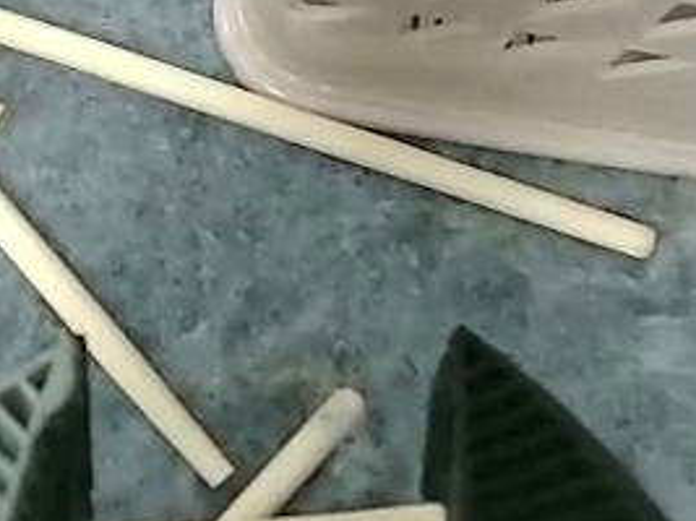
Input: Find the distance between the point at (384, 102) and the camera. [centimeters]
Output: approximately 21 centimeters
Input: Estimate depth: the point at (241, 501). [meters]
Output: approximately 0.19 meters
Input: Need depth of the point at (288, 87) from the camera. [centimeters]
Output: approximately 21 centimeters
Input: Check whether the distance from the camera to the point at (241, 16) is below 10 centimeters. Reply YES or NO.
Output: NO
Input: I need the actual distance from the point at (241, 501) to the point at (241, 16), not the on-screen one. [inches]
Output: approximately 3 inches
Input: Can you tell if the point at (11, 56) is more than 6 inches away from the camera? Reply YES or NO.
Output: YES
